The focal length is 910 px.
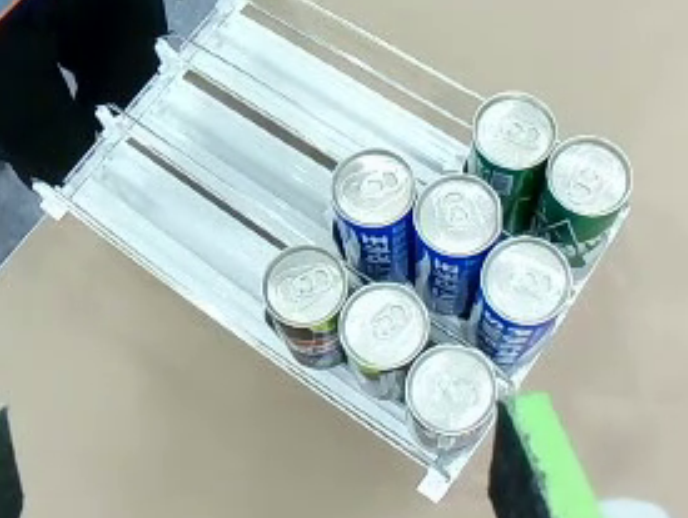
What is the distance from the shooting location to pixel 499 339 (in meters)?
0.534

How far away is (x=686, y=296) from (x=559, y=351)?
0.347ft

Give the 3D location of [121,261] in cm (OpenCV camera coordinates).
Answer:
(-17.0, 0.4, 67.5)

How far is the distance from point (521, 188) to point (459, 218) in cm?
5.5

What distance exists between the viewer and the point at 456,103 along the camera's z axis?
2.285 feet

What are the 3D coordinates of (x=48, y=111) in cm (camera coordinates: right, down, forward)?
(-34.5, -16.9, 100.4)

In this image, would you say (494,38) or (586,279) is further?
(494,38)

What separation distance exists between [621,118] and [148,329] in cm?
39.8

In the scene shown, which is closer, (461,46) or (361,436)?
(361,436)

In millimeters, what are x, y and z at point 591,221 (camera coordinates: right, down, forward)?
(146, -20, 517)

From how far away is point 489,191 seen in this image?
52.1 centimetres

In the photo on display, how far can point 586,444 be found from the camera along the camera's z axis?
0.608 m

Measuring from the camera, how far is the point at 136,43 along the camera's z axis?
1.113 meters

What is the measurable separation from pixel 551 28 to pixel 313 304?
34.1 centimetres

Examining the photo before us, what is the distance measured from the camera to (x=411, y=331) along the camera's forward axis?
517 millimetres

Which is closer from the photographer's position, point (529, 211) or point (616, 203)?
point (616, 203)

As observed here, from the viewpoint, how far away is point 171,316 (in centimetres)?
65.8

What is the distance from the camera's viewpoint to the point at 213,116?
0.706 metres

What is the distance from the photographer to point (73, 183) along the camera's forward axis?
0.694 m

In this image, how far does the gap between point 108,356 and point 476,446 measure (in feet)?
0.899

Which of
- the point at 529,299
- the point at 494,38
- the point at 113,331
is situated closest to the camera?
the point at 529,299

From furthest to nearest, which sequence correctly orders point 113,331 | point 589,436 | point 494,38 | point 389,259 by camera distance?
point 494,38, point 113,331, point 589,436, point 389,259

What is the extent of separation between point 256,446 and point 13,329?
211 millimetres
